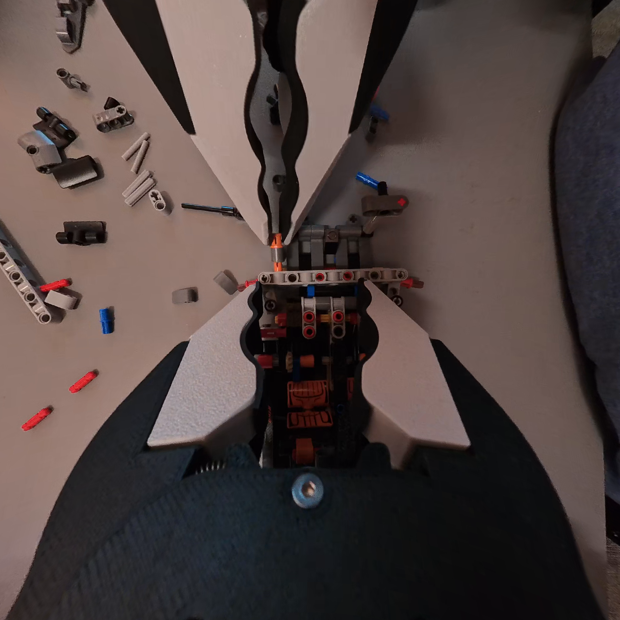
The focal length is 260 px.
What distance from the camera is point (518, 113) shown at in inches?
7.86

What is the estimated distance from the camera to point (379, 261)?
0.595 ft

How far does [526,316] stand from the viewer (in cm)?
18.4

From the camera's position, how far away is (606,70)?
15.9 cm

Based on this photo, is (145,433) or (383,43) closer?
(145,433)

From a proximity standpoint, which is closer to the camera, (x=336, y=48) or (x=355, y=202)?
(x=336, y=48)

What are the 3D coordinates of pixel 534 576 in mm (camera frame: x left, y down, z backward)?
(-34, 41, -40)

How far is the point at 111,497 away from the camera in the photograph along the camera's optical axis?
52 millimetres

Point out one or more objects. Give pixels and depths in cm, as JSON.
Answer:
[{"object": "light grey holed beam", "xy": [332, 276], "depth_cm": 15.2}, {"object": "blue pin", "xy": [106, 320], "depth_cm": 16.1}, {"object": "partly built lego model", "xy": [310, 362], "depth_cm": 14.5}, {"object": "blue-clad person", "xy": [590, 208], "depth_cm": 16.1}, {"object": "long grey beam", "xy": [20, 272], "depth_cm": 15.8}]

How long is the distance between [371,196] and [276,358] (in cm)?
10.0

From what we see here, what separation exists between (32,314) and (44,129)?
0.402 feet

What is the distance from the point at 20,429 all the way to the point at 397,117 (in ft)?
1.06

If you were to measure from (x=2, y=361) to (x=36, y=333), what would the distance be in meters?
0.03

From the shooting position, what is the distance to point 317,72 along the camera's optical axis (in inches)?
3.45

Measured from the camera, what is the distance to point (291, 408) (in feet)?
0.49

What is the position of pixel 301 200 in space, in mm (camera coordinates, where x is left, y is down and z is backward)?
(4, -52, -122)

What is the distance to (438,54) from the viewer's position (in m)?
0.20
